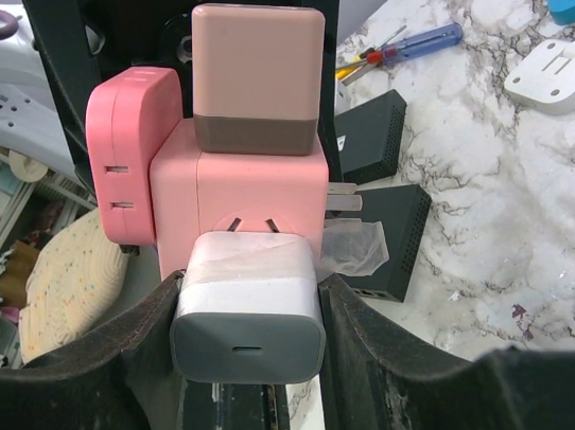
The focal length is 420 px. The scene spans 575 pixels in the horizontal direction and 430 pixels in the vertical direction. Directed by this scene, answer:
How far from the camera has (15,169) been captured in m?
2.309

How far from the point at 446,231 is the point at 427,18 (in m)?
0.318

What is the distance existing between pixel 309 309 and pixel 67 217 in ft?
10.262

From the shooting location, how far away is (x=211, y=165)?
132mm

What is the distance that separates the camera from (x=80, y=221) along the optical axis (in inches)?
36.84

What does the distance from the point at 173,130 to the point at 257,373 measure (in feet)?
0.297

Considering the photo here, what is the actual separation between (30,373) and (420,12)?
0.603 m

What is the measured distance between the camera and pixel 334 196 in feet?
0.593

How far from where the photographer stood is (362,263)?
6.93 inches

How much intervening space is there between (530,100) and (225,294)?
1.080 ft

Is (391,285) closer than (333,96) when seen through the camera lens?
No

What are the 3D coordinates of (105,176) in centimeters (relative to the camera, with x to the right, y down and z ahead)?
(-5.7, -1.2, 12.9)

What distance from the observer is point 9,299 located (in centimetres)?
207.8

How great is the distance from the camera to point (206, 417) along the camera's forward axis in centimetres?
43.4

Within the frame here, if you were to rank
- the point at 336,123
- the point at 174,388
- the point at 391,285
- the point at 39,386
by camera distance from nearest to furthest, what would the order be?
the point at 39,386
the point at 174,388
the point at 391,285
the point at 336,123

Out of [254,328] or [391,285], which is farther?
[391,285]

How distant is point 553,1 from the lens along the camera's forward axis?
371 mm

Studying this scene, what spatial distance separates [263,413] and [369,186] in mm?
250

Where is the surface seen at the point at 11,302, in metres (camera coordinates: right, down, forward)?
(-1.435, 0.454, 2.087)

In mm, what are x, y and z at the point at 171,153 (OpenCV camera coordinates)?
(-38, -20, 137)

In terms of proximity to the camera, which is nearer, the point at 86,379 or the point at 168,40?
the point at 86,379

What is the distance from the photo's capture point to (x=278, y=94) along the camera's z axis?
127mm

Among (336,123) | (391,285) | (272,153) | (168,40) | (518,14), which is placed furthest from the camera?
(336,123)
